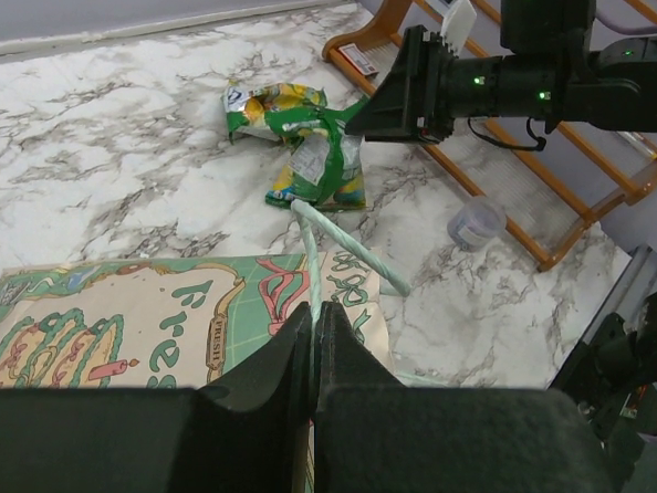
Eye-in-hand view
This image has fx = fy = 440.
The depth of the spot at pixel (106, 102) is 53.6 centimeters.
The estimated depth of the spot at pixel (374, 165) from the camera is 63.0 centimeters.
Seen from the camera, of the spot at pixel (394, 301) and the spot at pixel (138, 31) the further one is the spot at pixel (138, 31).
